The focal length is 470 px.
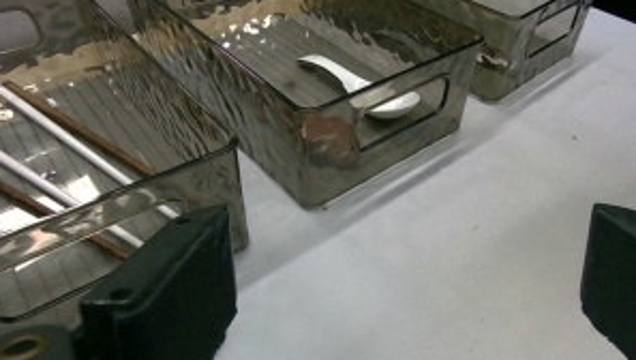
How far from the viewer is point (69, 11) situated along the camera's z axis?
38.9 centimetres

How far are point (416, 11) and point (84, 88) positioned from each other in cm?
27.0

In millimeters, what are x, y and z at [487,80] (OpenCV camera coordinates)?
(140, -82, 374)

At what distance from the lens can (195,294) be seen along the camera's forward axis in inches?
3.13

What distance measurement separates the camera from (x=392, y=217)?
29.2 centimetres

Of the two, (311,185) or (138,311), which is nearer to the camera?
(138,311)

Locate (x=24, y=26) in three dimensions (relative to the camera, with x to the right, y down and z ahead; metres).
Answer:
(-0.221, -0.116, 0.385)

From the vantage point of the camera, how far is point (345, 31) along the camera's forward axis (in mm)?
433

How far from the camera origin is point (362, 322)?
23.7 centimetres

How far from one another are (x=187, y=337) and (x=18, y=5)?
386 mm

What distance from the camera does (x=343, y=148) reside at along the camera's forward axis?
27.9cm

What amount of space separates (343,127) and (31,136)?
233 millimetres

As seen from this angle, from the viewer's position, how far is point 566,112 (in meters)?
0.374

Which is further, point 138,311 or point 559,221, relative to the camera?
point 559,221

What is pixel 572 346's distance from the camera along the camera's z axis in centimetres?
22.2

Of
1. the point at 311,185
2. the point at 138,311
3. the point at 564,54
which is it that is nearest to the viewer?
the point at 138,311

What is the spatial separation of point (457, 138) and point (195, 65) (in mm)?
198

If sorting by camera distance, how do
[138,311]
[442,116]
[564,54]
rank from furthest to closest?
[564,54] > [442,116] > [138,311]

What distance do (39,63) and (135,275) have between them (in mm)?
396

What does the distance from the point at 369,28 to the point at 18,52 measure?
0.905 ft

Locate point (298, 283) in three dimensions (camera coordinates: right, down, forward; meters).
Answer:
(-0.010, 0.057, 0.256)

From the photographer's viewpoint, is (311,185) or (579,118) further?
(579,118)

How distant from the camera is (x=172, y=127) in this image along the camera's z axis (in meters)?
0.316
